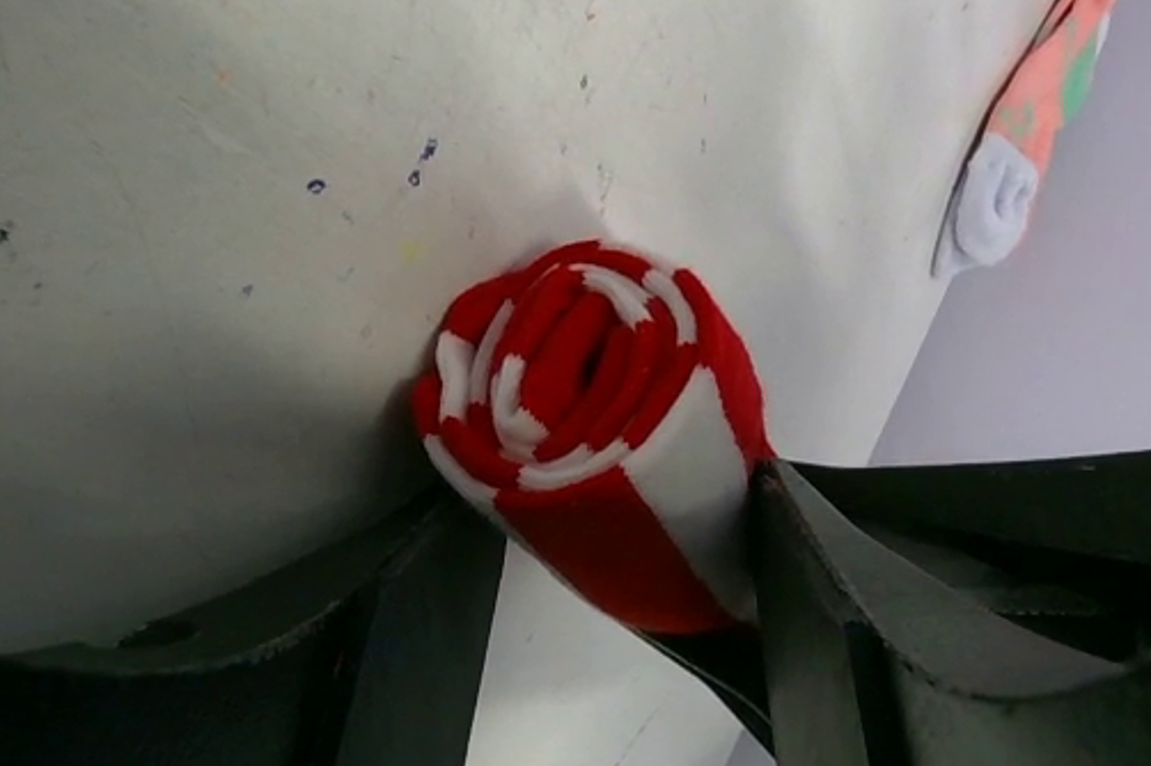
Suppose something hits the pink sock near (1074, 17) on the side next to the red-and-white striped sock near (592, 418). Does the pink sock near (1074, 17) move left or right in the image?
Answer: right
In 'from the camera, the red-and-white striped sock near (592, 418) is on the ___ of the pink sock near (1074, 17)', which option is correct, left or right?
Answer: left
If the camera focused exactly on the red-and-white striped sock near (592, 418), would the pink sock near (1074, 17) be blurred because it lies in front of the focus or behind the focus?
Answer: behind the focus
